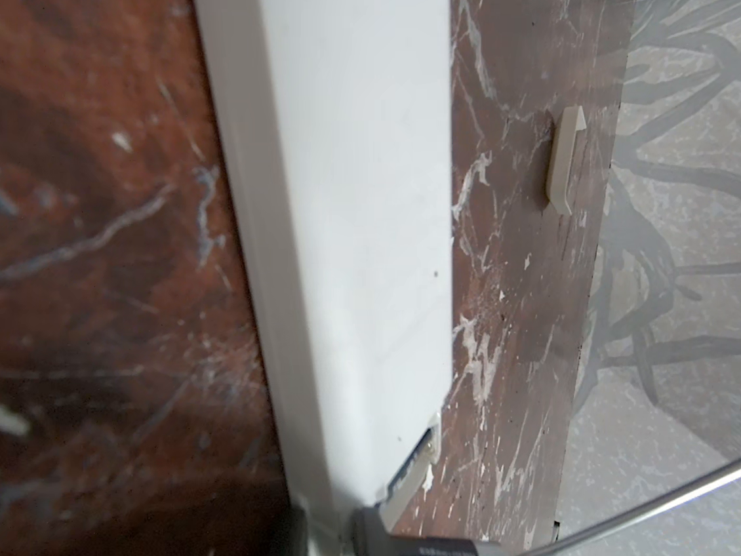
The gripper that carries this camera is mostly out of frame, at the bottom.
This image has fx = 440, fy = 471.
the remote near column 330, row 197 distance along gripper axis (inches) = 0.2
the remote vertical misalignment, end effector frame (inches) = 2.7 up
